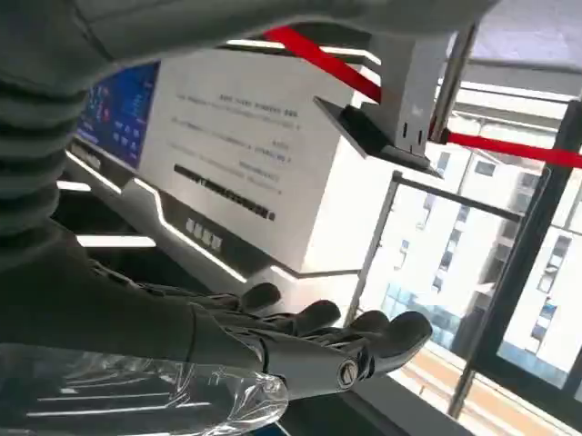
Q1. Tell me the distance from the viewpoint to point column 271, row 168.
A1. Around 368.9cm.

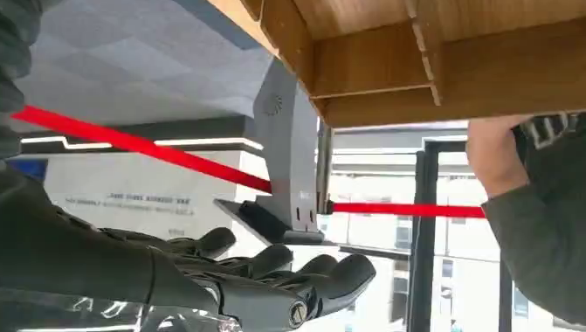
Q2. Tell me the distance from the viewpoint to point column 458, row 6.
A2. Around 26.5cm.

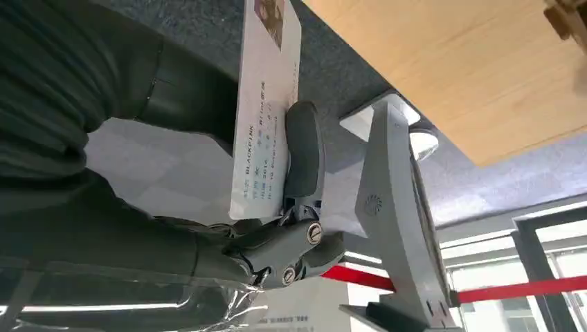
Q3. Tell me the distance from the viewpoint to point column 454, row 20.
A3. Around 27.9cm.

